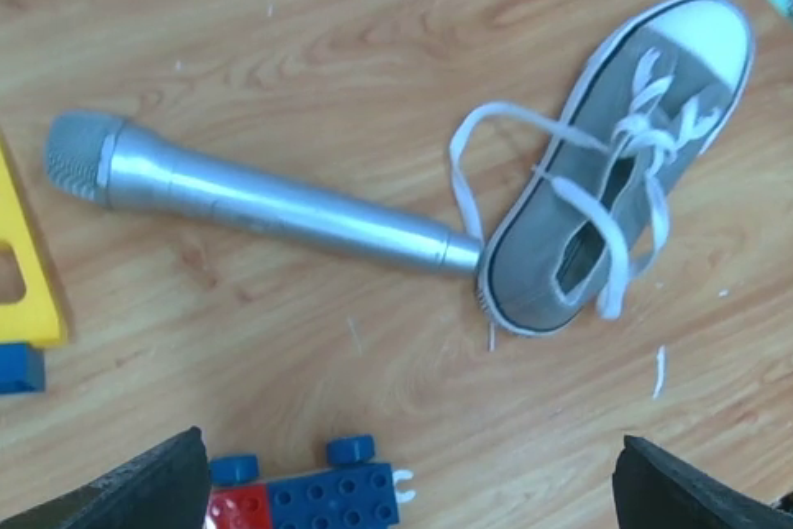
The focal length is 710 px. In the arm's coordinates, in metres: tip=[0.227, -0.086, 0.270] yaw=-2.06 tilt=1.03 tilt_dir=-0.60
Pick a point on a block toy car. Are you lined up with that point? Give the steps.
Block toy car: at (334, 505)
Where the gripper would land if it went straight down: (328, 452)
Offset right in the image ≈ 0.002 m
Offset up in the image ≈ -0.026 m
Image right, in the arm's axes = (cos(yaw), sin(yaw)) = (cos(-2.06), sin(-2.06)) = (-0.470, -0.883)
Image up, in the arm's axes = (-sin(yaw), cos(yaw)) = (0.883, -0.470)
Move = offset right × image right + offset up × image up = 0.002 × (-0.470, -0.883) + (-0.026) × (0.883, -0.470) = (-0.024, 0.010) m
New position = tip + move = (0.227, -0.086) + (-0.024, 0.010) = (0.203, -0.076) m
Distance to move = √((-0.024)² + 0.010²) = 0.026 m
Lined up (within 0.02 m)? 0.026 ≥ 0.02, so no
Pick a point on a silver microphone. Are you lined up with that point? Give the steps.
Silver microphone: at (115, 165)
Where the gripper would land if it went straight down: (328, 452)
Offset right in the image ≈ -0.112 m
Offset up in the image ≈ 0.140 m
Image right, in the arm's axes = (cos(yaw), sin(yaw)) = (cos(-2.06), sin(-2.06)) = (-0.470, -0.883)
Image up, in the arm's axes = (-sin(yaw), cos(yaw)) = (0.883, -0.470)
Move = offset right × image right + offset up × image up = -0.112 × (-0.470, -0.883) + 0.140 × (0.883, -0.470) = (0.176, 0.033) m
New position = tip + move = (0.227, -0.086) + (0.176, 0.033) = (0.403, -0.053) m
Distance to move = √(0.176² + 0.033²) = 0.179 m
Lined up (within 0.02 m)? 0.179 ≥ 0.02, so no
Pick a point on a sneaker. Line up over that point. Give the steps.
Sneaker: at (662, 79)
Where the gripper would land if it went straight down: (328, 452)
Offset right in the image ≈ 0.187 m
Offset up in the image ≈ 0.220 m
Image right, in the arm's axes = (cos(yaw), sin(yaw)) = (cos(-2.06), sin(-2.06)) = (-0.470, -0.883)
Image up, in the arm's axes = (-sin(yaw), cos(yaw)) = (0.883, -0.470)
Move = offset right × image right + offset up × image up = 0.187 × (-0.470, -0.883) + 0.220 × (0.883, -0.470) = (0.106, -0.269) m
New position = tip + move = (0.227, -0.086) + (0.106, -0.269) = (0.333, -0.355) m
Distance to move = √(0.106² + (-0.269)²) = 0.289 m
Lined up to begin with (within 0.02 m)? 0.289 ≥ 0.02, so no
